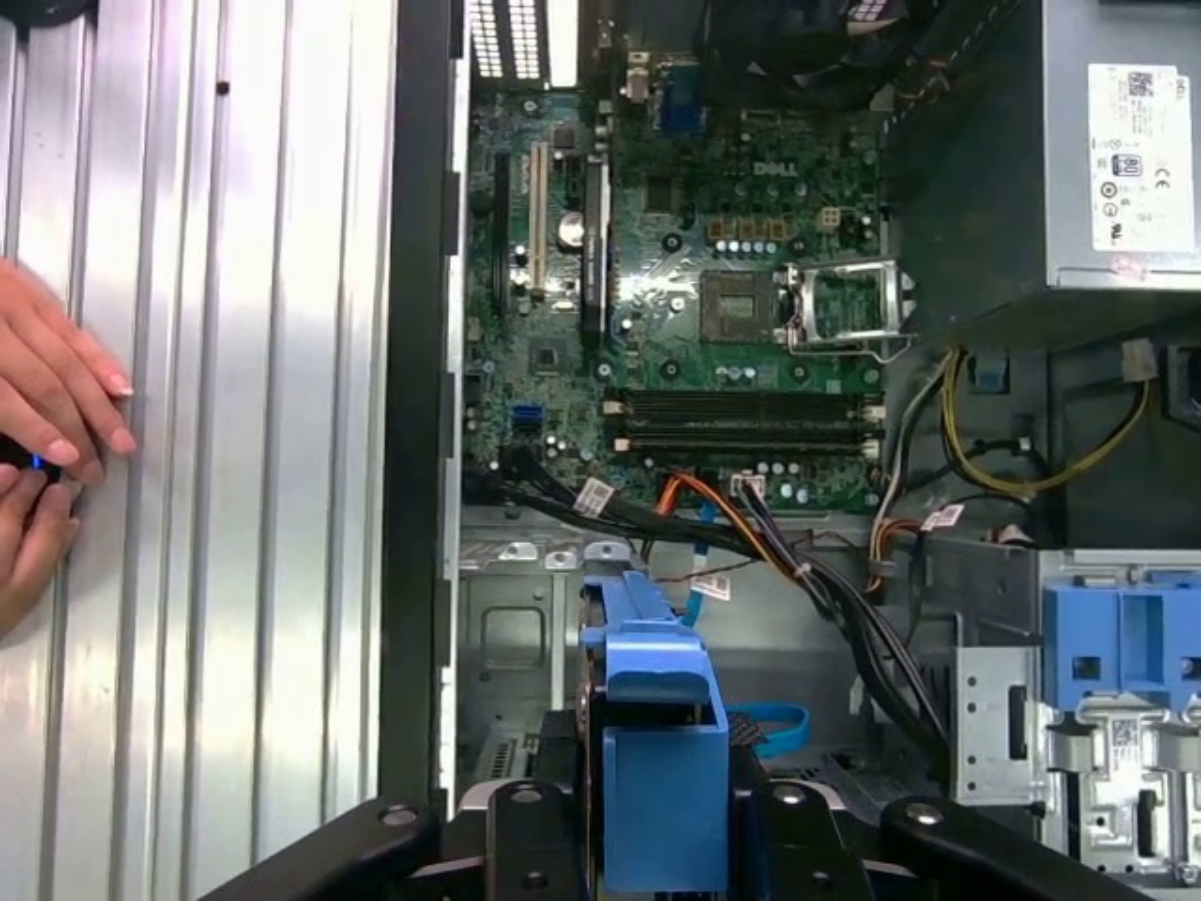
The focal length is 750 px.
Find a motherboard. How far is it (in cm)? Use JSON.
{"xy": [678, 271], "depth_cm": 44.0}
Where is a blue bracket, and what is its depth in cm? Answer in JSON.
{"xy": [665, 770], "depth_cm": 11.5}
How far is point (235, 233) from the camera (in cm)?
45.1
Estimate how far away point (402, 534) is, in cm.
27.0
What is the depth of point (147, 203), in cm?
45.0
